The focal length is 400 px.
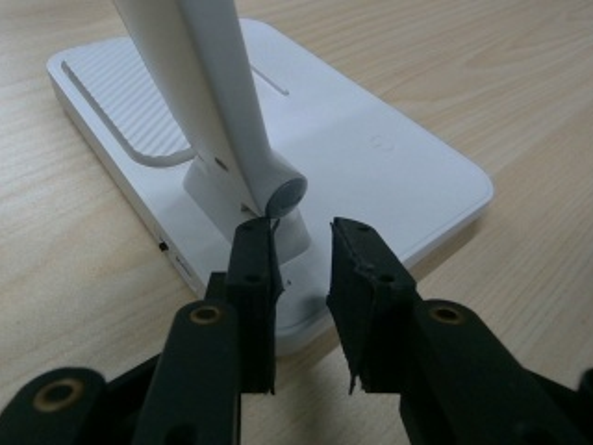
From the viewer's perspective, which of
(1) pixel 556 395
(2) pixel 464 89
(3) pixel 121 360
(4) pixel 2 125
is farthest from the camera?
(2) pixel 464 89

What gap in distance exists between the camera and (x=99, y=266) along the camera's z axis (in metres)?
0.129

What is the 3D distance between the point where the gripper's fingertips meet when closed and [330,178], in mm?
44

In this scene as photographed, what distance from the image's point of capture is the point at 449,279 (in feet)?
0.482

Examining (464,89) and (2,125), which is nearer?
(2,125)

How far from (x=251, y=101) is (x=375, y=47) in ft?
0.743

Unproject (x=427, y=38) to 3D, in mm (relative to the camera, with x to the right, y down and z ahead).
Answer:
(89, -126, 280)

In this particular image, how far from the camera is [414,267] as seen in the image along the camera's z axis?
0.148 m

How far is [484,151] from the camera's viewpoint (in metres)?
0.201

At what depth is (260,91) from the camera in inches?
7.14

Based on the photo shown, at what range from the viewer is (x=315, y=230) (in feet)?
0.431

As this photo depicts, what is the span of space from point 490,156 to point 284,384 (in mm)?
150

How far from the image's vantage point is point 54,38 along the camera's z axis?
0.716ft

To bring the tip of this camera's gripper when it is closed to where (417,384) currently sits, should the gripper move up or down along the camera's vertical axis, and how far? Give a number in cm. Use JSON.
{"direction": "down", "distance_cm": 1.8}

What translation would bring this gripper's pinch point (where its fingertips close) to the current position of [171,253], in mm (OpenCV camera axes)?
(-43, 2, 14)

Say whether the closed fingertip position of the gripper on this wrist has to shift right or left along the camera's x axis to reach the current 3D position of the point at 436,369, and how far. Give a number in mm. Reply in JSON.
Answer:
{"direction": "right", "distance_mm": 18}

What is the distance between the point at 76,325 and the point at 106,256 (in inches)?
0.99

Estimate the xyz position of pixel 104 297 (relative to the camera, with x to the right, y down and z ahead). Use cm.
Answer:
(-6.0, 2.4, 12.2)

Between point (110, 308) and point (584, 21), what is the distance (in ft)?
1.333

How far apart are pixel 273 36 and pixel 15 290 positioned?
0.178 metres

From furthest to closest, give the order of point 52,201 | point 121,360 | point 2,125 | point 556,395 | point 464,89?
point 464,89 → point 2,125 → point 52,201 → point 121,360 → point 556,395

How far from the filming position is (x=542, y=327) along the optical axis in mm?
139

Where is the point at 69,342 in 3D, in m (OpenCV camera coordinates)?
(-0.066, 0.035, 0.112)

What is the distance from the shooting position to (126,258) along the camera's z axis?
5.20 inches

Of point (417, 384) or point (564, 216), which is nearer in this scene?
point (417, 384)

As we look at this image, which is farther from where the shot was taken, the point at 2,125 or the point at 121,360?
the point at 2,125

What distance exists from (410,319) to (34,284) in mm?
114
